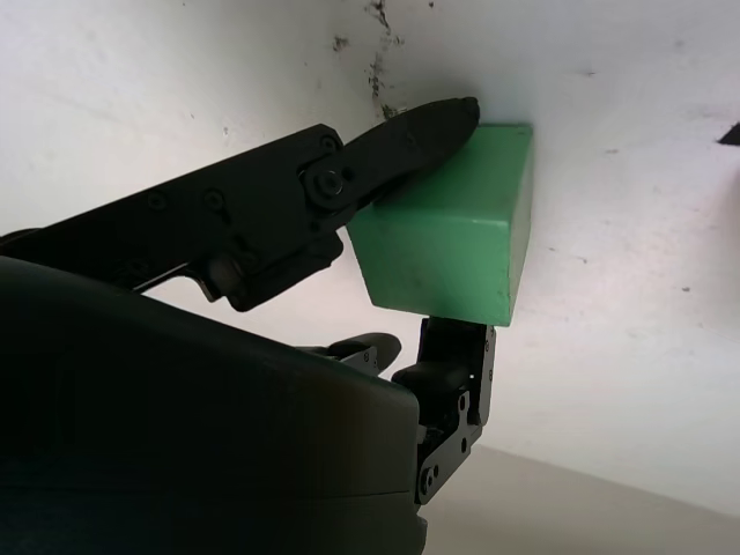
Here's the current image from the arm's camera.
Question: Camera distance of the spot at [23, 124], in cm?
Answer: It's about 22.4 cm away.

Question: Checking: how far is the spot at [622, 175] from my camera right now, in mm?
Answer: Roughly 155 mm.

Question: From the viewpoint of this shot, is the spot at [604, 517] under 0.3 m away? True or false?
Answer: false

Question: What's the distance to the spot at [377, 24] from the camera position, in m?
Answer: About 0.131 m from the camera.

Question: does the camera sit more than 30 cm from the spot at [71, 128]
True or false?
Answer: false

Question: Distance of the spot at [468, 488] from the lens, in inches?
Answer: Maybe 25.2 in.

